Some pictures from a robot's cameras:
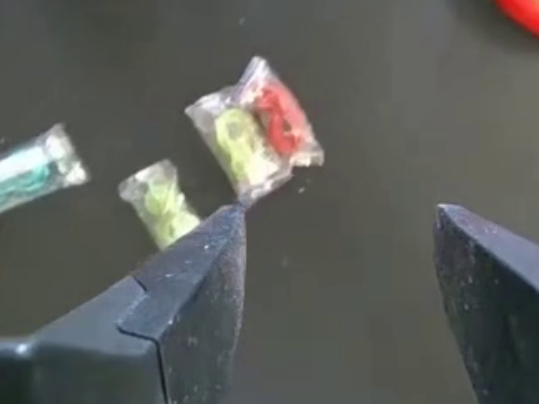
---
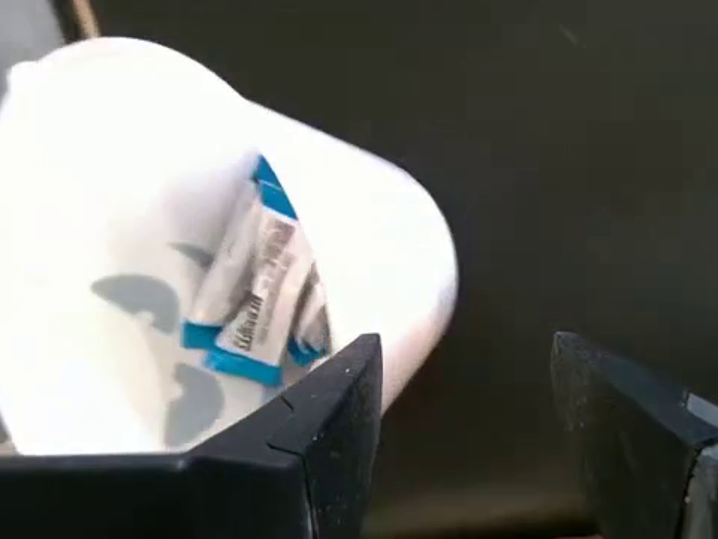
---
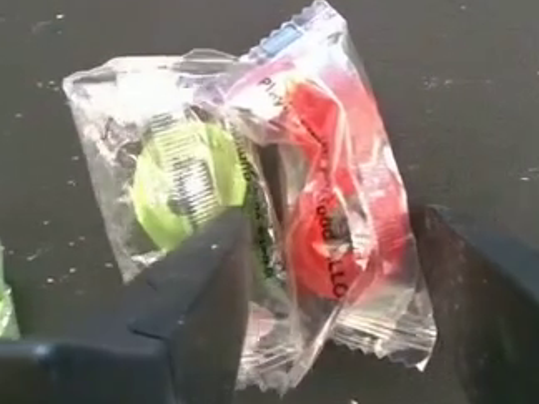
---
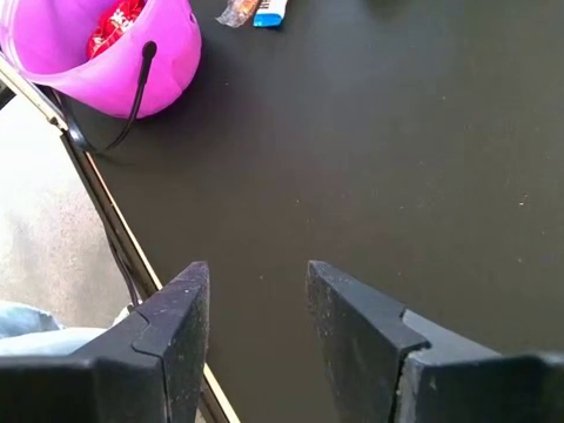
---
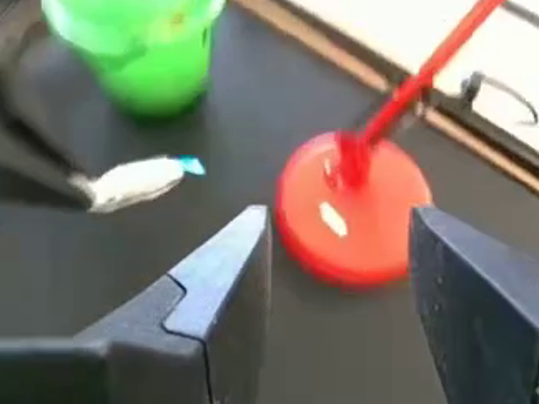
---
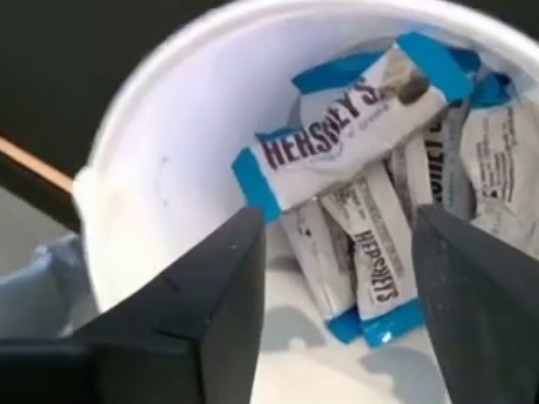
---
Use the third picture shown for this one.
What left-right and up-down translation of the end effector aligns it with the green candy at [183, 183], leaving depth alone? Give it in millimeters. left by 32 mm; up by 11 mm
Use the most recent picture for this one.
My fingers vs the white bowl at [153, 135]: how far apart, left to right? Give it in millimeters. left by 51 mm
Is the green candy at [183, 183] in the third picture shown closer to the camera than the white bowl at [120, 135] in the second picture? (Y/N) Y
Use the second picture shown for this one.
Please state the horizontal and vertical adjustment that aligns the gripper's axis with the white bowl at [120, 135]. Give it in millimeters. left by 112 mm; up by 41 mm
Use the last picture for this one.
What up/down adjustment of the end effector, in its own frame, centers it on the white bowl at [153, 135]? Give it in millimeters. up by 2 mm
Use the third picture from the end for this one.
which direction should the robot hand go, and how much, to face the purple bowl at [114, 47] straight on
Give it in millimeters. left by 105 mm; up by 74 mm
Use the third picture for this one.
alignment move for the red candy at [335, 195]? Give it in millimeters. left by 4 mm; up by 12 mm
